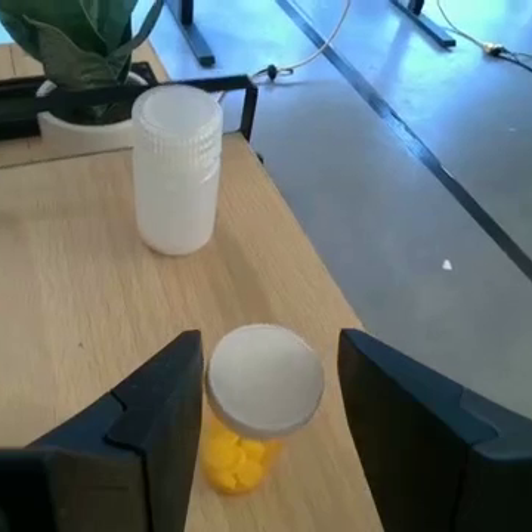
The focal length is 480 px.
- Does the white bottle @ (175,113) have a width larger than 20 millimeters?
- yes
- Up or down in the image: which way must the orange-yellow bottle @ (263,371) move to reach the white bottle @ (175,113)?
- up
- Is the white bottle @ (175,113) on the right-hand or left-hand side of the orange-yellow bottle @ (263,371) in this picture?
- left
